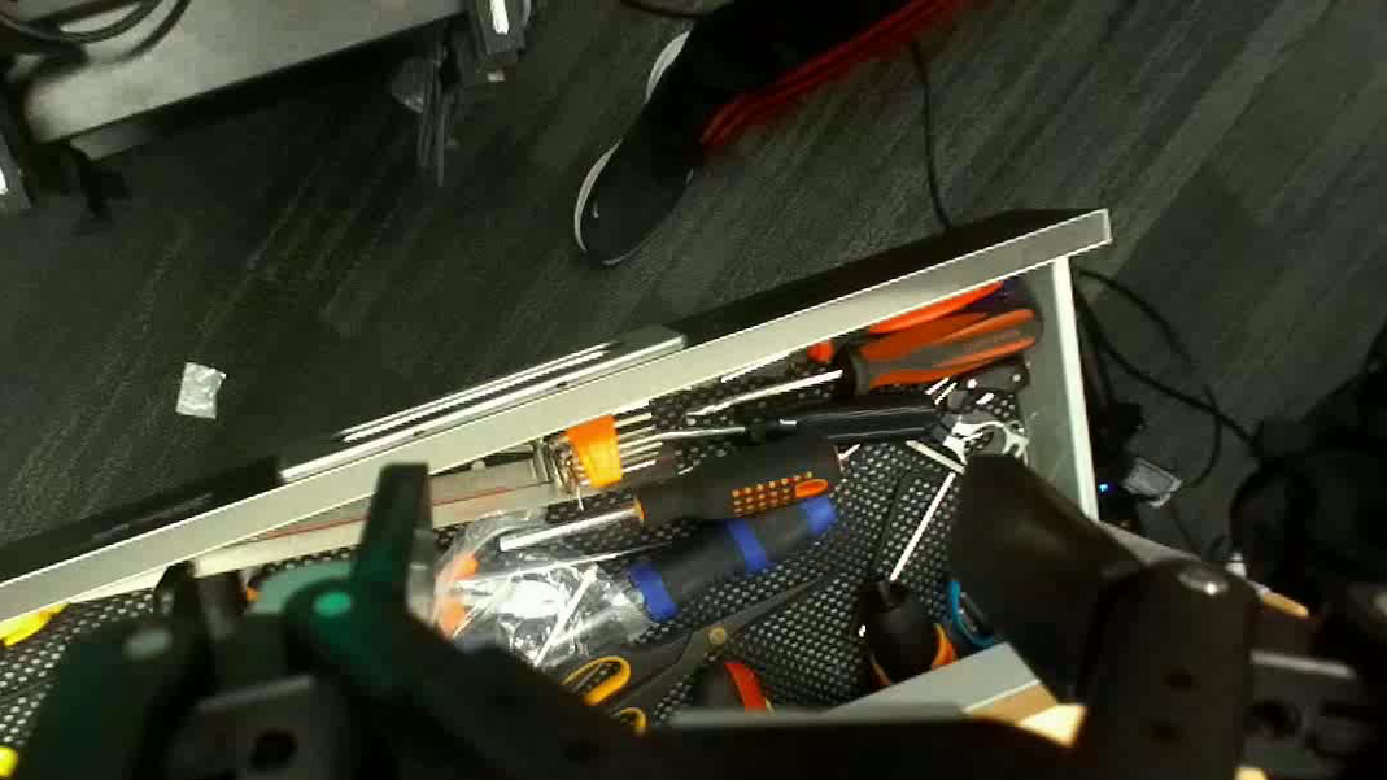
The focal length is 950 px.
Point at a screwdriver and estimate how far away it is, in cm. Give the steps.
Position in the image: (768, 475)
Edges: (503, 537), (838, 460)
Span in pixels = √((838 − 503)² + (537 − 460)²) = 344 px
Actual span ≈ 17.2 cm
Distance from the camera = focal length × actual span / span in pixels = 950 × 17.2 / 344 = 47.5 cm
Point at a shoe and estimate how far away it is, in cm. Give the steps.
Position in the image: (641, 173)
Edges: (624, 136), (691, 177)
Span in pixels = √((691 − 624)² + (177 − 136)²) = 79 px
Actual span ≈ 9.6 cm
Distance from the camera = focal length × actual span / span in pixels = 950 × 9.6 / 79 = 115.4 cm
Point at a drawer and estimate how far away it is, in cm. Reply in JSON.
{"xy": [266, 514], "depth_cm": 40.3}
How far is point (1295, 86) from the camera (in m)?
1.32
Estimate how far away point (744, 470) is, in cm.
46.7
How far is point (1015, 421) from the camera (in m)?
0.53
